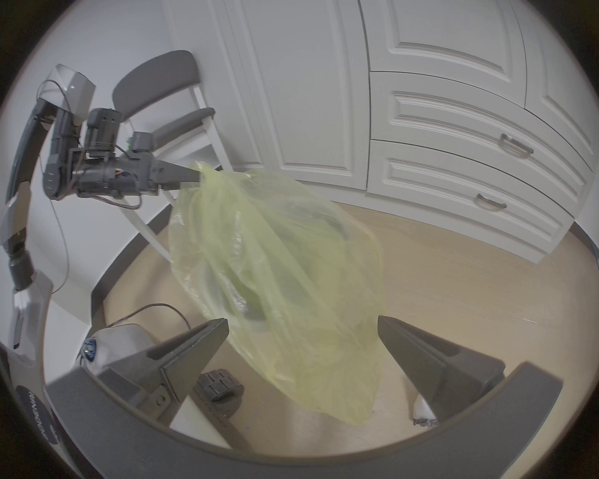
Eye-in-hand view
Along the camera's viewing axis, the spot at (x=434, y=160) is 32.5 centimeters out.
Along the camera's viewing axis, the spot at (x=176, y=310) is 43.3 centimeters out.
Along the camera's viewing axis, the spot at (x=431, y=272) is 37.1 centimeters out.
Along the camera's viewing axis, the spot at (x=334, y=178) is 55.7 centimeters out.
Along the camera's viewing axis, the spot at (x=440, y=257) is 39.1 centimeters out.
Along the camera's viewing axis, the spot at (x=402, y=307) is 33.5 centimeters out.
